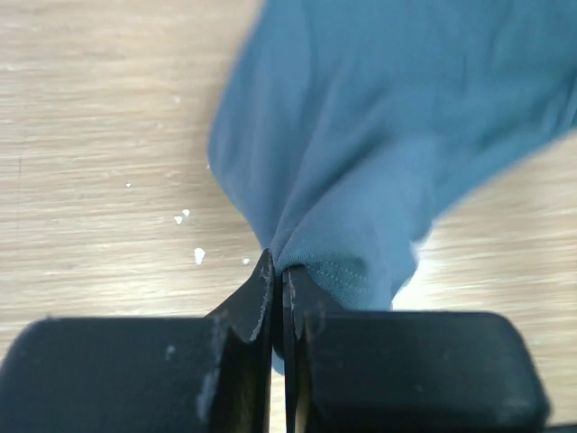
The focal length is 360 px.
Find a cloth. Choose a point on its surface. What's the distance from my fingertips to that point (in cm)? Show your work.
Where the fingertips would meet: pixel (281, 262), depth ≈ 14.9 cm
Cloth: pixel (367, 112), depth ≈ 33.9 cm
Forward = object depth - fingertip depth = 33.9 - 14.9 = 19.0 cm
Right of the fingertips ≈ 7.8 cm
Down from the fingertips ≈ -12.0 cm
Distance = √(forward² + right² + down²) = √(19.0² + 7.8² + (-12.0)²) = 23.8 cm
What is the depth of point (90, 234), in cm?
34.9
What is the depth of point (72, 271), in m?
0.349
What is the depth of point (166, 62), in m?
0.348
